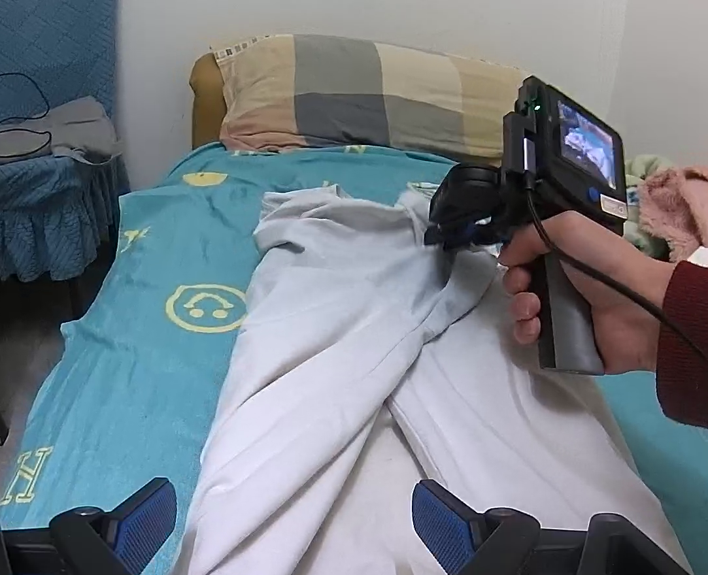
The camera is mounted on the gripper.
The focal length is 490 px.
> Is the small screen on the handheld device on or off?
Switched on
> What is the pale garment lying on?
It is lying on the teal sheet on the bed.
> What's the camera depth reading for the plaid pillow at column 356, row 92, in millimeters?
I'd say 905 millimetres.
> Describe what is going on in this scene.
A pale garment is laid out on a bed with a teal sheet that has yellow designs, and a checked pillow sits at the head of the bed. A hand in a dark red sleeve holds a black gripper device with a screen over the garment. Two gripper fingers with blue pads show at the bottom edge of the view.
